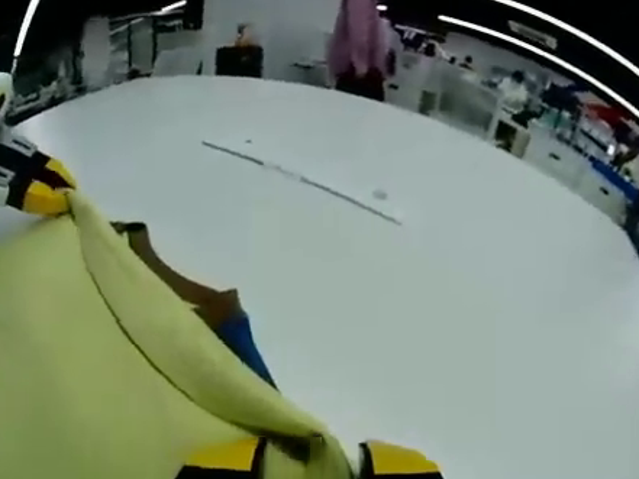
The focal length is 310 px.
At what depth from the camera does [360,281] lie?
0.684ft

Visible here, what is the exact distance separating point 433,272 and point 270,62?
2.846m

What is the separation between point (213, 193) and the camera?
28.8 cm

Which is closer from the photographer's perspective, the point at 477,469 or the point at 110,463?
the point at 110,463

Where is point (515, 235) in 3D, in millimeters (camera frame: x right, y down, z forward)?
(226, -16, 307)

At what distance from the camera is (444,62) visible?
174.6 centimetres

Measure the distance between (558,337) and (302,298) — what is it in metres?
0.212

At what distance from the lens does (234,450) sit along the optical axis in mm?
79

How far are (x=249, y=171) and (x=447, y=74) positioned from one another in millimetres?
2030

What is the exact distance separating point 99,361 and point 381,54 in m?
1.811

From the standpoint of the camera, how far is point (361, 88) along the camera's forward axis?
62.09 inches

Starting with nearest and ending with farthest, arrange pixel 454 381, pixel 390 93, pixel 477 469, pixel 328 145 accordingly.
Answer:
1. pixel 477 469
2. pixel 454 381
3. pixel 328 145
4. pixel 390 93

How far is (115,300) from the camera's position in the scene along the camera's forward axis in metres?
0.150

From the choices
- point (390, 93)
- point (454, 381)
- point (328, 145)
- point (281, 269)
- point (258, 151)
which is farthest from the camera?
point (390, 93)

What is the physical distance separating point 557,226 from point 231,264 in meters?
0.449

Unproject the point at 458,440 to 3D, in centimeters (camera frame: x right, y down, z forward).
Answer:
(7.4, 9.9, 12.2)

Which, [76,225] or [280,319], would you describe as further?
[76,225]

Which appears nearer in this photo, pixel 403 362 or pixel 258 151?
pixel 403 362

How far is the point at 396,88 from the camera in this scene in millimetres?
2028

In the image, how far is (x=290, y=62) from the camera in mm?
2491

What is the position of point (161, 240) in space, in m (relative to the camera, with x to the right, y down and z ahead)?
(-0.124, -0.003, 0.221)

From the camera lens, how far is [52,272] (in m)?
0.166

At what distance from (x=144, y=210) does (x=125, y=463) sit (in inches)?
8.90
